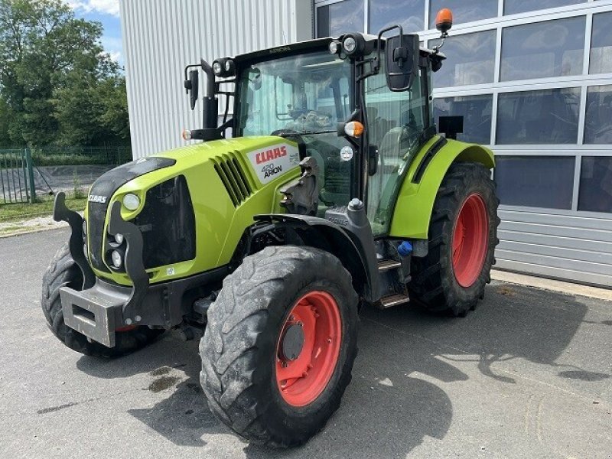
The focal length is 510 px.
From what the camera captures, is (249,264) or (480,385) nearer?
(249,264)

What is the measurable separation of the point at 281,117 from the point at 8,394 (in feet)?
9.01

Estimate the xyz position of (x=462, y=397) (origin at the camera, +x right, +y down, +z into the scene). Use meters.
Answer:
(1.01, 1.08, 3.27)

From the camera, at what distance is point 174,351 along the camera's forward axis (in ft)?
13.3

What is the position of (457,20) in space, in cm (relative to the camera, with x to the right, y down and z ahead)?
(192, -266, 645)

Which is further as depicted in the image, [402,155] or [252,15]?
[252,15]

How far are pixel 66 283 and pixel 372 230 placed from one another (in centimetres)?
215

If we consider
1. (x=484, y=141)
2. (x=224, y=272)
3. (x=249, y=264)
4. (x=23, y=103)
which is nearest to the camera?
(x=249, y=264)

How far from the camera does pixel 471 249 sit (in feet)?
16.4

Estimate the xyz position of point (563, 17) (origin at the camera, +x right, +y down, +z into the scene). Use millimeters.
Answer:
(2841, -2343, 5598)

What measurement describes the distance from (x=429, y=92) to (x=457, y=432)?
2969mm

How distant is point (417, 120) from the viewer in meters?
4.48

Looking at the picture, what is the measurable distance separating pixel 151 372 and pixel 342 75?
2.56 meters

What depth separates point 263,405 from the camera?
2.51 meters

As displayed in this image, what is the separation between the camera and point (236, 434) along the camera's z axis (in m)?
2.61

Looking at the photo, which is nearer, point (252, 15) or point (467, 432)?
point (467, 432)

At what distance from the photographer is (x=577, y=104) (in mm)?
5602

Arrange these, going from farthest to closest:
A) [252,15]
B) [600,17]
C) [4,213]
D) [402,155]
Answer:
[4,213] > [252,15] > [600,17] > [402,155]

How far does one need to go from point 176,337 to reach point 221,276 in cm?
128

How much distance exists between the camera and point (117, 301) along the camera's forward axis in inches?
115

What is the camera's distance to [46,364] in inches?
153

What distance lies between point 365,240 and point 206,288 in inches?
42.3

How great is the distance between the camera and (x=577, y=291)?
546cm
